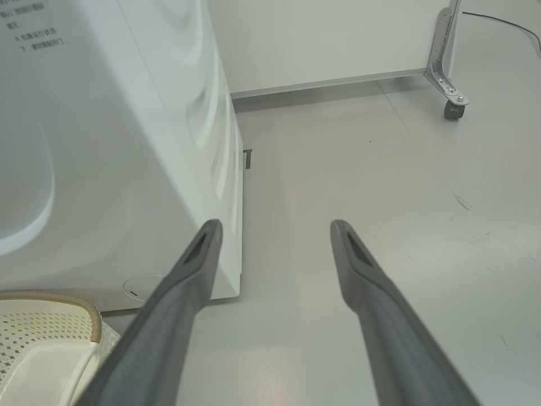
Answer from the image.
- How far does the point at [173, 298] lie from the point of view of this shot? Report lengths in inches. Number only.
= 2.8
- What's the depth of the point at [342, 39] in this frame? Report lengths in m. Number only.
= 0.772
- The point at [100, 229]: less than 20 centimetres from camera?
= No
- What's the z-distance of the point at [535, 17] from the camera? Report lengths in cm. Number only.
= 123.5
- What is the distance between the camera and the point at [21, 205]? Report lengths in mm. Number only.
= 291
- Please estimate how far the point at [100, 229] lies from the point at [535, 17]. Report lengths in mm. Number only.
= 1861
